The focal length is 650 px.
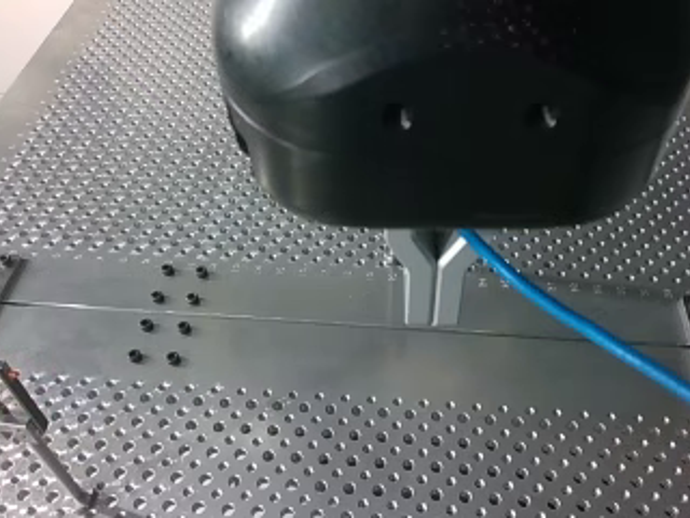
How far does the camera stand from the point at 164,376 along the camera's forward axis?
0.514 m

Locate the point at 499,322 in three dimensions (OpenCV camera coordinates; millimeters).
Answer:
(129, 53, 538)

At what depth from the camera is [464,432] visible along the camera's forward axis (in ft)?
1.550

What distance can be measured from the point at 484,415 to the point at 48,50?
68.5cm

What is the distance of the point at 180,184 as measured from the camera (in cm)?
66.4

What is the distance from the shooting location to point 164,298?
566mm

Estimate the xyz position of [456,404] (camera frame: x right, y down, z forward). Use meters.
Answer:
(0.084, 0.110, 0.489)

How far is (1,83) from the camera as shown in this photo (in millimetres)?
1883

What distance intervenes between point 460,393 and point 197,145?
39.0 centimetres

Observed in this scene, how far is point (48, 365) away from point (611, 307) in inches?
18.09

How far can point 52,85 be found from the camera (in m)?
0.779

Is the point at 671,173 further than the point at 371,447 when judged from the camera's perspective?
Yes

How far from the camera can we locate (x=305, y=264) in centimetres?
58.9

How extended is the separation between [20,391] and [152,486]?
0.146 m

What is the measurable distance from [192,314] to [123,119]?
29.1 cm

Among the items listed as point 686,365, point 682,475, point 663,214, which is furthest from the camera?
point 663,214

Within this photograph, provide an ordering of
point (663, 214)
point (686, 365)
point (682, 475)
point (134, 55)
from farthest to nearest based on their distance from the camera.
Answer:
point (134, 55) → point (663, 214) → point (686, 365) → point (682, 475)

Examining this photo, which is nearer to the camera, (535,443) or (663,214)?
(535,443)

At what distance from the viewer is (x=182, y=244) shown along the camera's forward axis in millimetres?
607

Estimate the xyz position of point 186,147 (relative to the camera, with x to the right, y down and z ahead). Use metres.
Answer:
(-0.165, -0.116, 0.702)

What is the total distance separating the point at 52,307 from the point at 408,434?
12.42 inches

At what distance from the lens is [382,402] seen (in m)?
0.492

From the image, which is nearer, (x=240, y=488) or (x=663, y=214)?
(x=240, y=488)
